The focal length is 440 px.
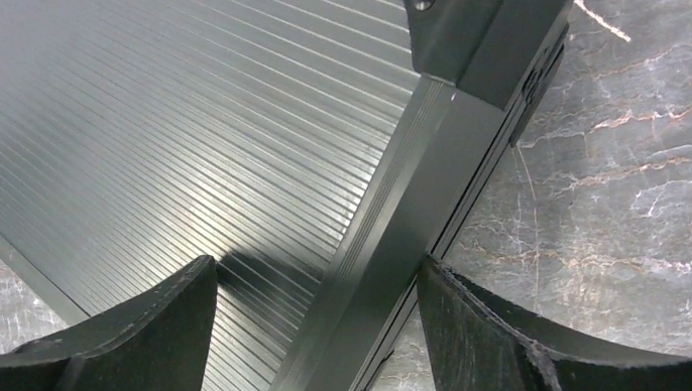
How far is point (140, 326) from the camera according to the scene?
0.08m

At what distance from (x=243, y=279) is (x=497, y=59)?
0.10 meters

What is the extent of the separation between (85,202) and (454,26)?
15.5 cm

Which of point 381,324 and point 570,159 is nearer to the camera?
point 381,324

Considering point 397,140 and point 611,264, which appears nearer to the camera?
point 397,140

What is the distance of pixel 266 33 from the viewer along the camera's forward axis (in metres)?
0.14

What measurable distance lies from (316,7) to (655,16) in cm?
14.3

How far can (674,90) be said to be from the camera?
182mm

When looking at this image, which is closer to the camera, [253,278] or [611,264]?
[253,278]

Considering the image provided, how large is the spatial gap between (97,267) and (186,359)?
0.09m

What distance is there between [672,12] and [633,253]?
0.10 m

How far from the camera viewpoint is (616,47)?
7.43 inches

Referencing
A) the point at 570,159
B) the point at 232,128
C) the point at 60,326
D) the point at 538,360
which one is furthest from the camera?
the point at 60,326

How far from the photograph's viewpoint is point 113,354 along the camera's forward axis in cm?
7.0

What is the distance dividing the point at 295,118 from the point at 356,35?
0.03m

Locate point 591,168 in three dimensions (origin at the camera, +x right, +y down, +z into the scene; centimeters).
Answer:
(10.5, -1.1, 19.2)

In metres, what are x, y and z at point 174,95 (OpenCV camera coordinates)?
(-0.062, -0.036, 0.155)

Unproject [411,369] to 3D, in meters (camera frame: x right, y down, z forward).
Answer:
(0.033, 0.090, 0.223)

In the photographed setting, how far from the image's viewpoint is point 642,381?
0.05 meters

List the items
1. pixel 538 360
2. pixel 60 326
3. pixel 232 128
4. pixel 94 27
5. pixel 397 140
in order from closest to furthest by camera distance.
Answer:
pixel 538 360 → pixel 397 140 → pixel 232 128 → pixel 94 27 → pixel 60 326

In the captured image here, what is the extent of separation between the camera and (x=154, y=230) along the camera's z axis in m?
0.16

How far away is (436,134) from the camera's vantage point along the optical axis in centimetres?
11.9

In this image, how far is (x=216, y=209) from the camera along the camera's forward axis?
14.8cm
